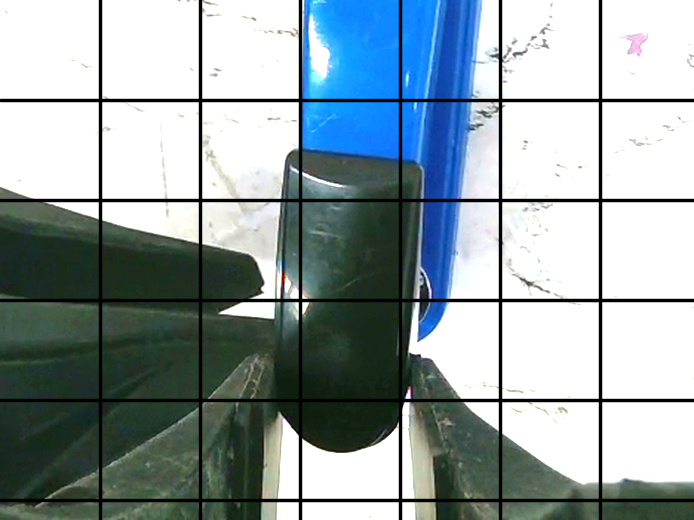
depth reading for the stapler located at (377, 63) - 4 inches.
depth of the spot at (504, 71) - 6 inches.
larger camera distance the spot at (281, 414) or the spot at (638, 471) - The spot at (638, 471).
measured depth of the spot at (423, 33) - 4 inches.
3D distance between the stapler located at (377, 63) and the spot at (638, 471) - 5 inches.
